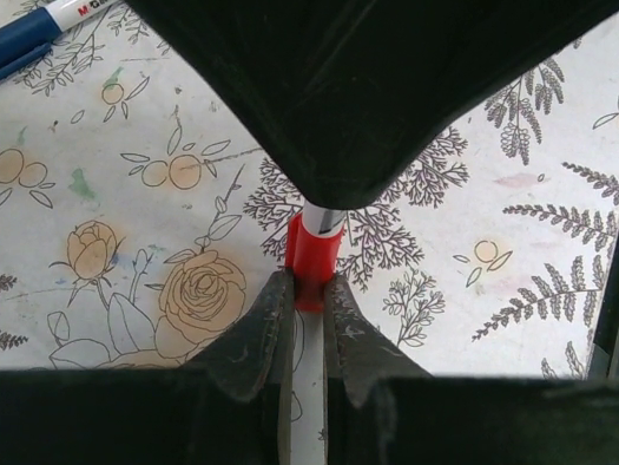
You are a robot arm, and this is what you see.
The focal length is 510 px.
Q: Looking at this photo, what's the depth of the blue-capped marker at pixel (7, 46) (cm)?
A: 17.6 centimeters from the camera.
